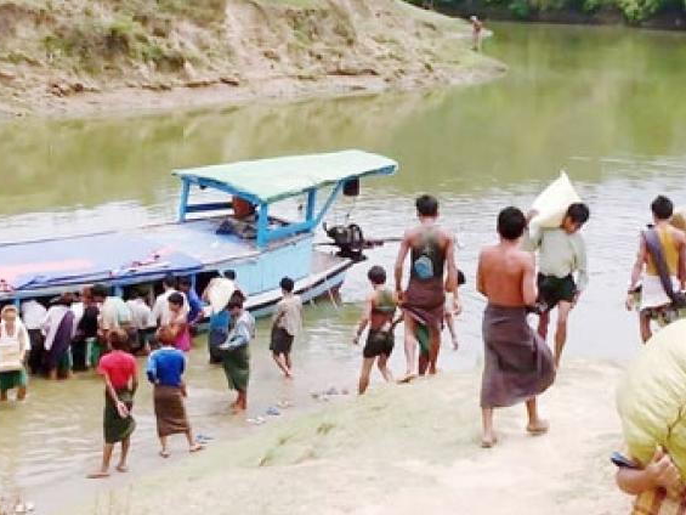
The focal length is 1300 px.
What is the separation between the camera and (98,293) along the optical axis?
45.6 feet

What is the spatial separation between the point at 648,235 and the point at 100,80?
27348 mm

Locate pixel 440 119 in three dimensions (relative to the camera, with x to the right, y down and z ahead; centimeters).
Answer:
(279, -395, 3741)

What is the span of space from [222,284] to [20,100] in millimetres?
20717

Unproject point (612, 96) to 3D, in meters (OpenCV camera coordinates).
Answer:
(9.23, -5.51, 44.66)

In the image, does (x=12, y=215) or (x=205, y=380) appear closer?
(x=205, y=380)

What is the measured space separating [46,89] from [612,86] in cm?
2200

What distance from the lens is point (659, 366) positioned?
16.5 feet

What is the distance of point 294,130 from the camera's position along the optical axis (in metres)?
34.7

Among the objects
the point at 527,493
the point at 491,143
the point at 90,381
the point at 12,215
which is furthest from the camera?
the point at 491,143

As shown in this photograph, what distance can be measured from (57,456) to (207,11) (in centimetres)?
2988

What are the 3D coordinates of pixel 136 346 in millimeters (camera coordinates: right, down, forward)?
(-2243, 970, 14172)

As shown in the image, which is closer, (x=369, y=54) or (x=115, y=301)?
(x=115, y=301)

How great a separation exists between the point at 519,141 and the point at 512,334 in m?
25.4

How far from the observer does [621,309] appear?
55.8 ft

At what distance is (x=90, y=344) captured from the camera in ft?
45.0

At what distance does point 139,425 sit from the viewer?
482 inches

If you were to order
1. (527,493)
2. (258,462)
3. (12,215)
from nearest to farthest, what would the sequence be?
1. (527,493)
2. (258,462)
3. (12,215)

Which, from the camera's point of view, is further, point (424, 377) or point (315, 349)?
point (315, 349)

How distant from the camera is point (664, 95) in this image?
148 ft

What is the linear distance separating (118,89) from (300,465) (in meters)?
28.1

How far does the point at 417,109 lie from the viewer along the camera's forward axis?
39.5 meters

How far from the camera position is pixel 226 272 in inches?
600
